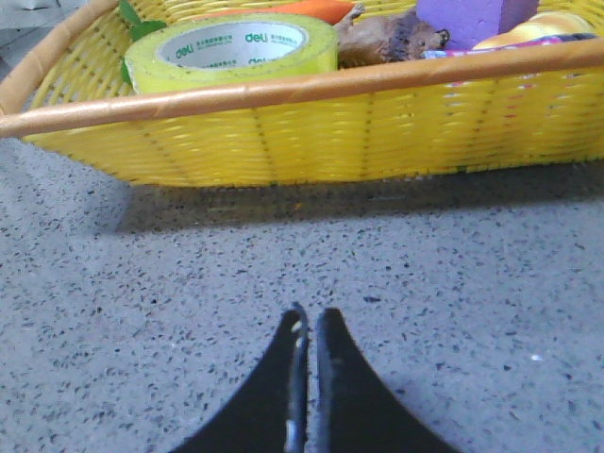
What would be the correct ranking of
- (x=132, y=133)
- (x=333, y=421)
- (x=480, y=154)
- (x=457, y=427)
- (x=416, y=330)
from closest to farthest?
(x=333, y=421) → (x=457, y=427) → (x=416, y=330) → (x=132, y=133) → (x=480, y=154)

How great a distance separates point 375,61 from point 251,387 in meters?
0.30

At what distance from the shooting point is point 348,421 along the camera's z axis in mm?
68

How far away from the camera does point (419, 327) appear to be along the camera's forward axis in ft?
0.54

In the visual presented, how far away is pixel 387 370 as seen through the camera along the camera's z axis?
153 mm

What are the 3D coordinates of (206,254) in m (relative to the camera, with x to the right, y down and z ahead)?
(-0.044, 0.017, 0.205)

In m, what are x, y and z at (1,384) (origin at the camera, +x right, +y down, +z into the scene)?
(-0.106, 0.058, 0.162)

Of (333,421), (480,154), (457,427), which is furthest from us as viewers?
(480,154)

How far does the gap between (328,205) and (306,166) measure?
0.080ft

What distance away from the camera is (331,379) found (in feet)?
0.27

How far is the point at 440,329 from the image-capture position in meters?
0.16

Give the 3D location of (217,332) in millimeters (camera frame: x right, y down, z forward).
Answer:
(-33, 43, 171)

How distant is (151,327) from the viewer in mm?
176

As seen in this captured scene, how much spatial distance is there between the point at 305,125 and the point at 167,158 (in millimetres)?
65

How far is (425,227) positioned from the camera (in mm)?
205

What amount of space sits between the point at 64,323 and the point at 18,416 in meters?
0.04

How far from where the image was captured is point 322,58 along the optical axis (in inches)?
9.05

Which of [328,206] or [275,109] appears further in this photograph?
[328,206]

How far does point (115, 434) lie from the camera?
0.14m

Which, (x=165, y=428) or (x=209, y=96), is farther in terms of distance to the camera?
(x=209, y=96)

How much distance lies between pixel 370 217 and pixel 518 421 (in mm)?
103

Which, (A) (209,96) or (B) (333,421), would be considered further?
(A) (209,96)
